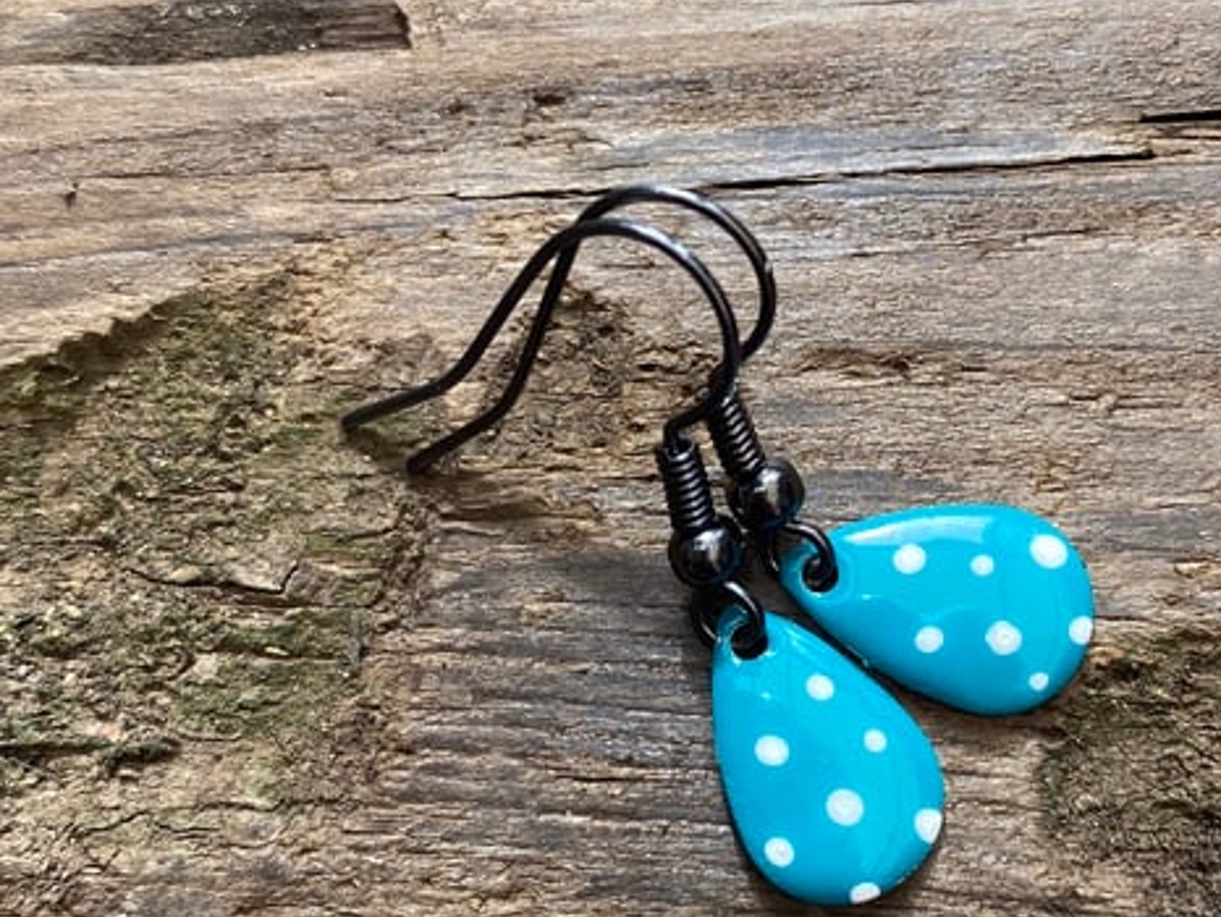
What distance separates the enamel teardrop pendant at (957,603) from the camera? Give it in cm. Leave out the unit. 11.8
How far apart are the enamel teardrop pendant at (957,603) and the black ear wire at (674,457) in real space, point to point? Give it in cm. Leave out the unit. 1.6
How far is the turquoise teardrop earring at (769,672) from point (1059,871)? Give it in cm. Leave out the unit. 1.8
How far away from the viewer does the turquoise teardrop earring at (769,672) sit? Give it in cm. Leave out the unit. 11.8
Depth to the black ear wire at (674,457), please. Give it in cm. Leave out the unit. 11.6
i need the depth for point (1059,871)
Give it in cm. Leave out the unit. 11.5
